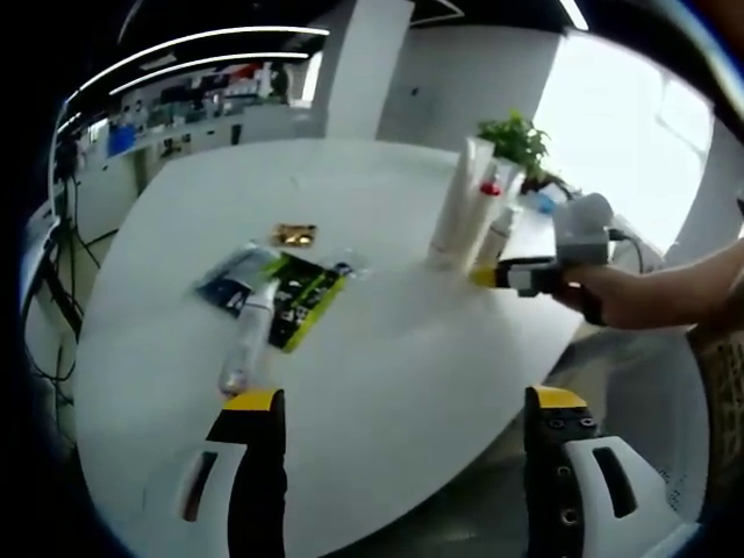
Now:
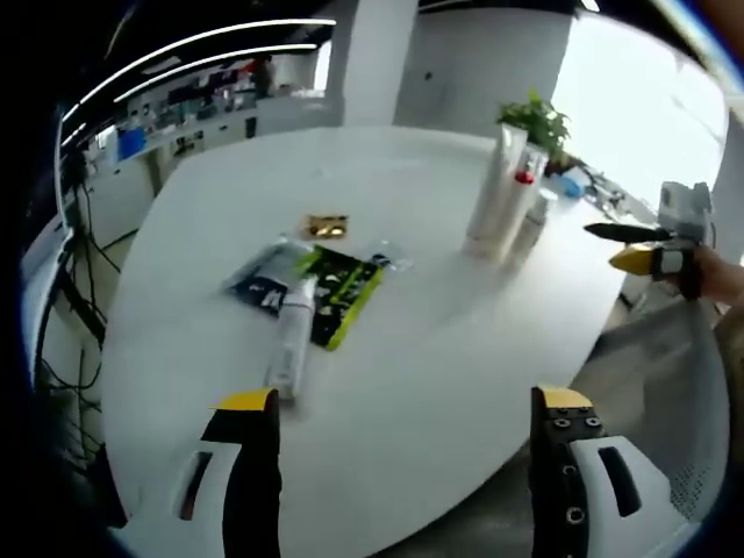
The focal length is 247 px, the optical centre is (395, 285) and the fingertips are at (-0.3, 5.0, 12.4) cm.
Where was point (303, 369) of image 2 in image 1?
[258, 367]
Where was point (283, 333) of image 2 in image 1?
[241, 332]
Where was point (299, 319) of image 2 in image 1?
[258, 319]
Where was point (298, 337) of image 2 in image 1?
[256, 337]
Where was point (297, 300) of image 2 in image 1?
[257, 301]
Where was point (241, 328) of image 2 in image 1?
[205, 327]
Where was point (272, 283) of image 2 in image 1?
[238, 285]
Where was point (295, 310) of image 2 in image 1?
[255, 311]
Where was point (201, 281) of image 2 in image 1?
[174, 282]
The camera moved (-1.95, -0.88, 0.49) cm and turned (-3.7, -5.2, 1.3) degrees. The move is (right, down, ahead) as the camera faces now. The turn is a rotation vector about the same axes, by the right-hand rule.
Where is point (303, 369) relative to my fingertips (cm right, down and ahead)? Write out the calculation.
Same point in image 1: (258, 367)
Lens distortion: too large to triangulate
Estimated depth ≈ 19.1 cm
Right of the camera ≈ -7.8 cm
Down from the camera ≈ 7.1 cm
Offset = (right, down, depth) - fingertips = (-7.8, 7.1, 19.1) - (-0.3, 5.0, 12.4) = (-7.5, 2.1, 6.7) cm
Is that point where the fingertips would close? no
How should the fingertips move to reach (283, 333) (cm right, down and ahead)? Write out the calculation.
Same point in image 1: (241, 332)
Lens distortion: too large to triangulate
Estimated depth ≈ 17.8 cm
Right of the camera ≈ -8.9 cm
Down from the camera ≈ 3.7 cm
Offset = (right, down, depth) - fingertips = (-8.9, 3.7, 17.8) - (-0.3, 5.0, 12.4) = (-8.6, -1.3, 5.4) cm
Is that point where the fingertips would close? no
